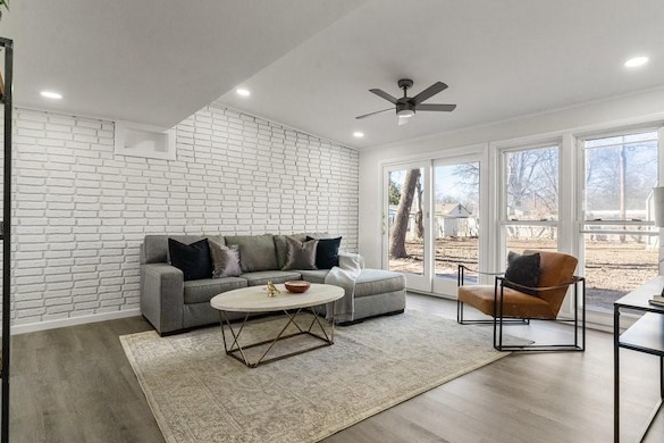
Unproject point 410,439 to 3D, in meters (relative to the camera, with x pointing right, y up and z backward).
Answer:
(0.40, -1.10, -1.87)

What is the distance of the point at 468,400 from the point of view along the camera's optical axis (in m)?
2.26

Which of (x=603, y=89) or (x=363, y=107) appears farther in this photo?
(x=363, y=107)

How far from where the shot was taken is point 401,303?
4.25 metres

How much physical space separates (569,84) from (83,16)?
3.89m

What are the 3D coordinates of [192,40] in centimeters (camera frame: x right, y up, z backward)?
(-88, 115, -239)

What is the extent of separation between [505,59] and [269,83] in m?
2.27

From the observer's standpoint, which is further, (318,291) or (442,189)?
(442,189)

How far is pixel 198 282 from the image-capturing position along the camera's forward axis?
3.72 meters

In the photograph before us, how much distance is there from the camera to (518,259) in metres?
3.52

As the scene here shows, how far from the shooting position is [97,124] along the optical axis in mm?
4010

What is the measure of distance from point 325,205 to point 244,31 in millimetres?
3835

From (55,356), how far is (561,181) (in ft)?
16.6

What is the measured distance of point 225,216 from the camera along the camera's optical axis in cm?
487

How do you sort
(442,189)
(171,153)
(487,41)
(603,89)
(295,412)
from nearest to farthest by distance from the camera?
(295,412), (487,41), (603,89), (171,153), (442,189)

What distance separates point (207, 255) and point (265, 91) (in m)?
1.91

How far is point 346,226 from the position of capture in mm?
6336

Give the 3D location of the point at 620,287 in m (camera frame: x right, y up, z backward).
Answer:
(2.97, -0.69, -3.79)

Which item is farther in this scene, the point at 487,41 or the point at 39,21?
the point at 487,41

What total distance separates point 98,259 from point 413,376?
3.45 meters

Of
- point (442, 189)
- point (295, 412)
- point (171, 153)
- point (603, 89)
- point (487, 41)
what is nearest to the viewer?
point (295, 412)

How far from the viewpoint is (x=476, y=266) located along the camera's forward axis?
492 centimetres

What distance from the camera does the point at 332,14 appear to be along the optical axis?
209 centimetres
